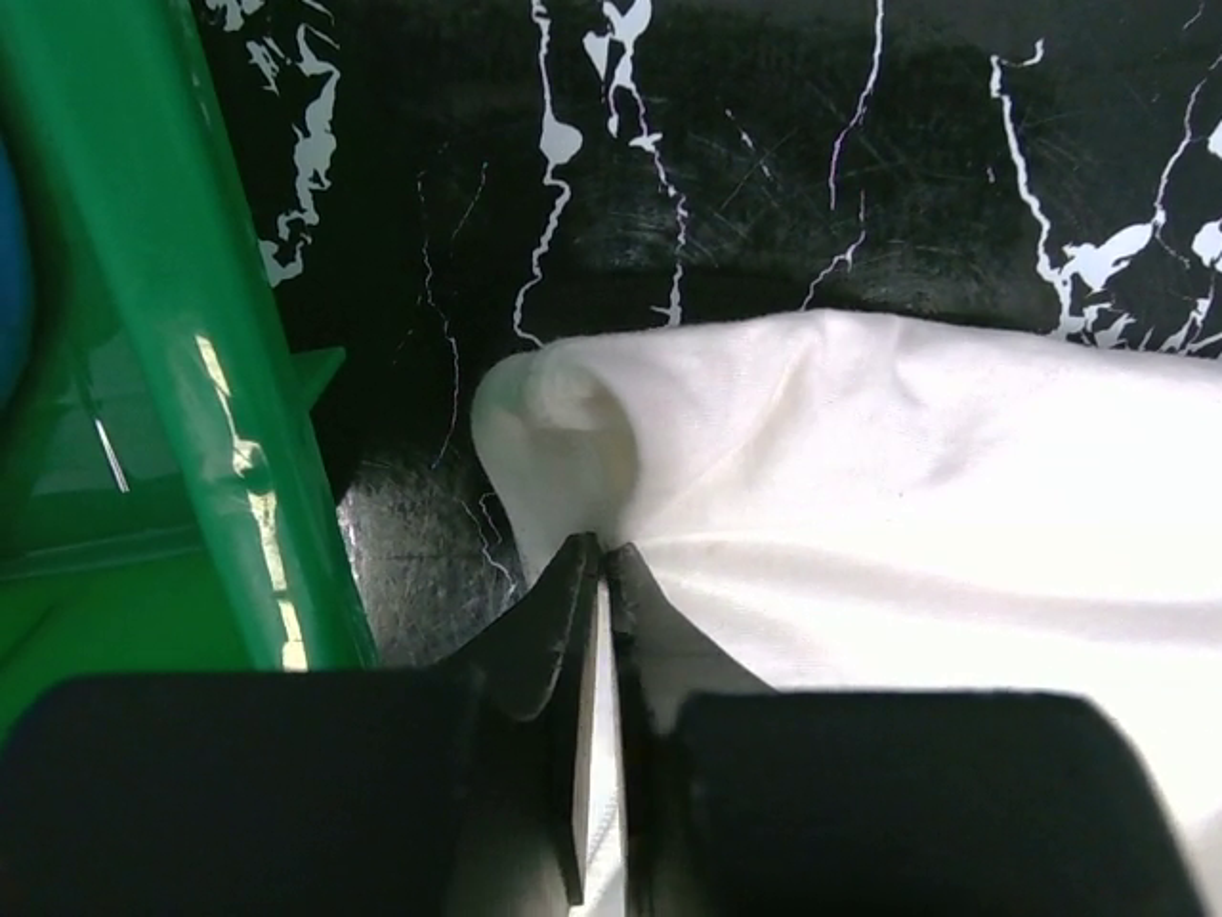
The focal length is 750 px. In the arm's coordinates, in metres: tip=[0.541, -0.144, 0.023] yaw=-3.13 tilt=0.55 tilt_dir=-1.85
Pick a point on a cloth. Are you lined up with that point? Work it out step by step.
Cloth: at (881, 501)
Spot straight below the gripper: (603, 558)
Error right in the image ≈ 0.057 m
Error up in the image ≈ 0.011 m
Image right, in the arm's axes = (cos(yaw), sin(yaw)) = (cos(-3.13), sin(-3.13)) = (-1.000, -0.012)
Image up, in the arm's axes = (-sin(yaw), cos(yaw)) = (0.012, -1.000)
Move = error right × image right + error up × image up = 0.057 × (-1.000, -0.012) + 0.011 × (0.012, -1.000) = (-0.057, -0.012) m
Goal = tip + move = (0.541, -0.144) + (-0.057, -0.012) = (0.484, -0.156) m
Distance to move = √((-0.057)² + (-0.012)²) = 0.058 m
Lined up (within 0.02 m)? 0.058 ≥ 0.02, so no
